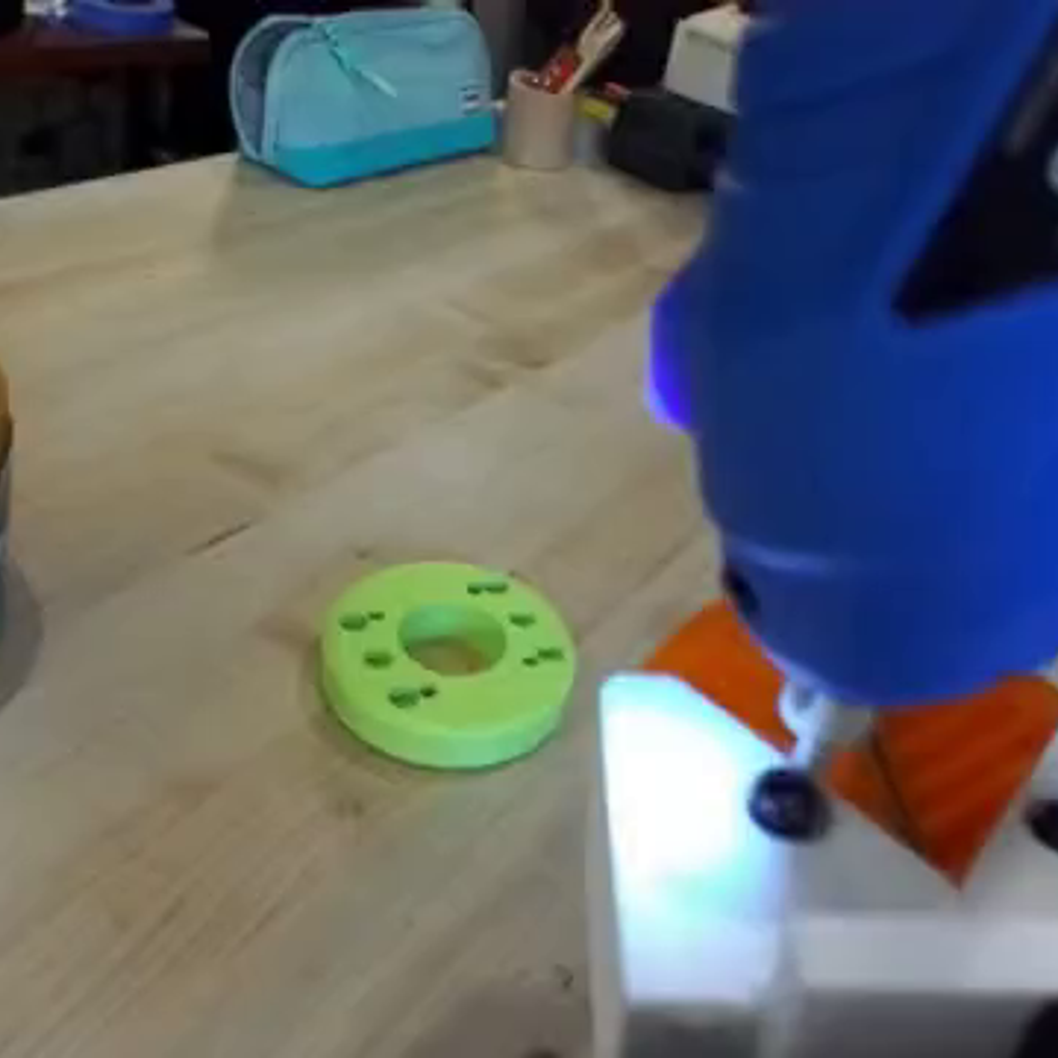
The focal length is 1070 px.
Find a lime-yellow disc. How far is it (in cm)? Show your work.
Position in the image: (448, 645)
Opposite edges: (321, 665), (574, 665)
Apparent size = 574 - 321 = 253 px
Actual size ~ 8.4 cm
Distance = focal length * actual size / apparent size = 1070 * 8.4 / 253 = 35.5 cm
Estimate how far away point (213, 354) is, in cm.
51.3
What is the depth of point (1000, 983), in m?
0.07
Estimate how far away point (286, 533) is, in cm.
42.0
